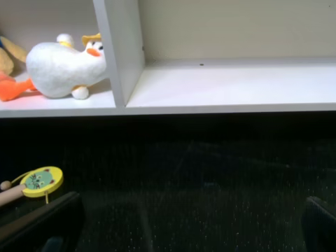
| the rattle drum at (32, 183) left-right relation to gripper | left |
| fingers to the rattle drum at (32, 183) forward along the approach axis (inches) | 5.9 |
